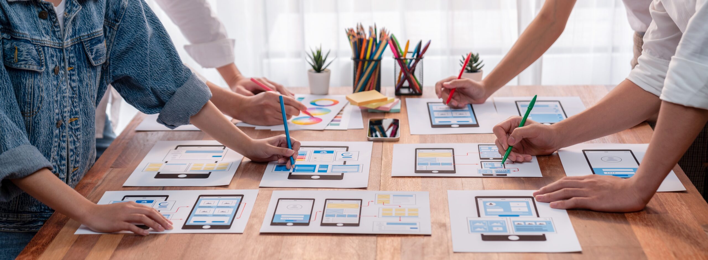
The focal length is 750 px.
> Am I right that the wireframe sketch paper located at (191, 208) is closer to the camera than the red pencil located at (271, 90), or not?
Yes.
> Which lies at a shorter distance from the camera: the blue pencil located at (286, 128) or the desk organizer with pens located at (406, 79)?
The blue pencil.
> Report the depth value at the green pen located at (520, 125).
4.6 ft.
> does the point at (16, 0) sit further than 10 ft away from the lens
No.
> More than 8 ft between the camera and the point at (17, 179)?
No.
